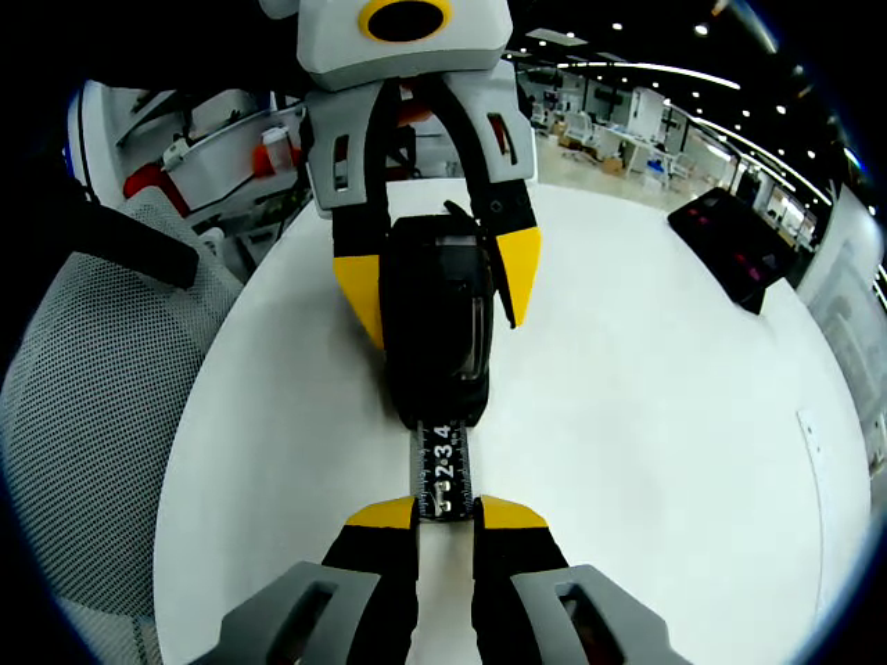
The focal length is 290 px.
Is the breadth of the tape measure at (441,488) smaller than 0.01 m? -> no
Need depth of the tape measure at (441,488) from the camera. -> 4.7 in
